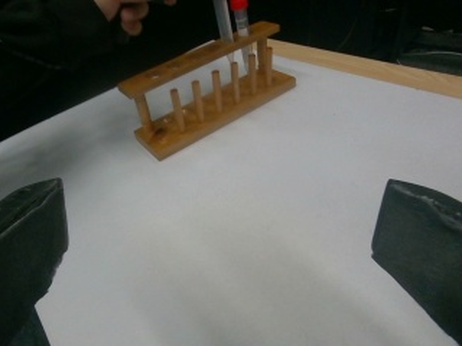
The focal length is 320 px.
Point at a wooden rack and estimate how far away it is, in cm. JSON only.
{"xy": [168, 133], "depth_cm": 40.6}
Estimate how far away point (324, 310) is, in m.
0.226
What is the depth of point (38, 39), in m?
0.320
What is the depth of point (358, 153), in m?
0.339
